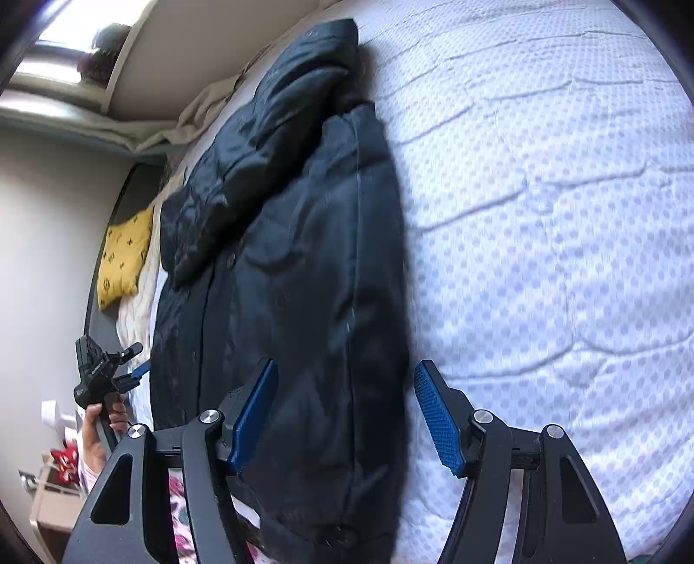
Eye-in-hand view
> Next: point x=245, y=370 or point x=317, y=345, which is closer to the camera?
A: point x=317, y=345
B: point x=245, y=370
A
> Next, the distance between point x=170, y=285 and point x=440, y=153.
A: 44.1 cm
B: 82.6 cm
A
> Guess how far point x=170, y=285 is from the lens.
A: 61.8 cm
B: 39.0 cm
B
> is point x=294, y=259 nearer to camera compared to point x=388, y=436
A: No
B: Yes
A
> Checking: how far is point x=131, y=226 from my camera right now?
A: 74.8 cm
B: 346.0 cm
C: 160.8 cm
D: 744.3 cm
A
